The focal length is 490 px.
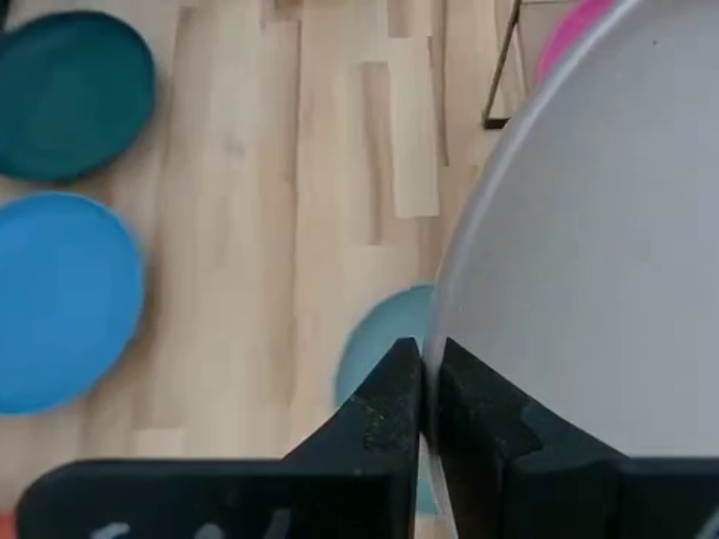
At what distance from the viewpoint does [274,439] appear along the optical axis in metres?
0.413

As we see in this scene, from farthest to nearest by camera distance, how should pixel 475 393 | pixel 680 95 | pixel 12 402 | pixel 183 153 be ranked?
pixel 183 153 > pixel 12 402 > pixel 680 95 > pixel 475 393

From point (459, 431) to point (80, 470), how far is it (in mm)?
60

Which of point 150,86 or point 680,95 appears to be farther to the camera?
point 150,86

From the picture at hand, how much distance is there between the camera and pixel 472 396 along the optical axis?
0.249 feet

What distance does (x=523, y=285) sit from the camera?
12.1 cm

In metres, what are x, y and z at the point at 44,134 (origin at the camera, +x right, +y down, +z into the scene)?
(-0.321, -0.139, 0.507)

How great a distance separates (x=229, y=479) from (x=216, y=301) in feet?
1.428

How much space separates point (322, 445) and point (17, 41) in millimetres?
644

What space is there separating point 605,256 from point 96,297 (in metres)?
0.448

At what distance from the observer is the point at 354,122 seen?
49.6 centimetres

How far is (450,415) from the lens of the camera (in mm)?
86

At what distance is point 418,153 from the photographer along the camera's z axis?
48.0 centimetres

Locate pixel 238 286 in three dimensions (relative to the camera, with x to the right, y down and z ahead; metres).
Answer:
(-0.111, 0.016, 0.455)

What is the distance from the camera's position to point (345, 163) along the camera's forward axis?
0.483 m

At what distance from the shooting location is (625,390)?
0.450 ft

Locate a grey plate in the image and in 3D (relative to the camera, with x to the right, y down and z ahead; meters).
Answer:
(686, 238), at (0.093, -0.009, 0.131)

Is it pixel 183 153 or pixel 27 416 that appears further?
pixel 183 153
